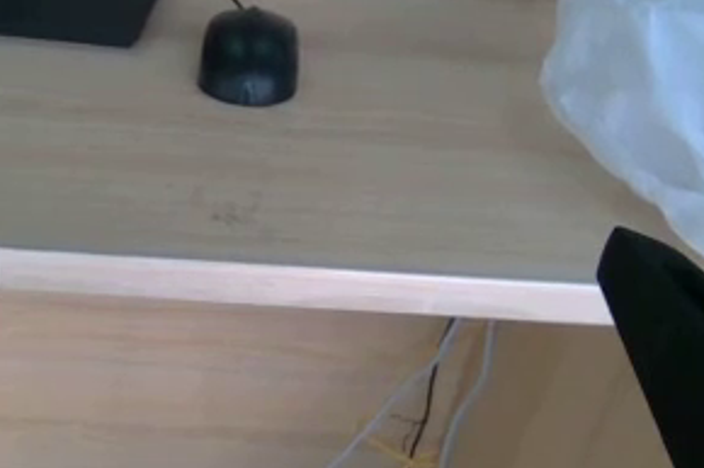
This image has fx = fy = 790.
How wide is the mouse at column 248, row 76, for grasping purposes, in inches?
about 1.9 in
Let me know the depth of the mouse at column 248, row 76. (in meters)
about 0.383 m
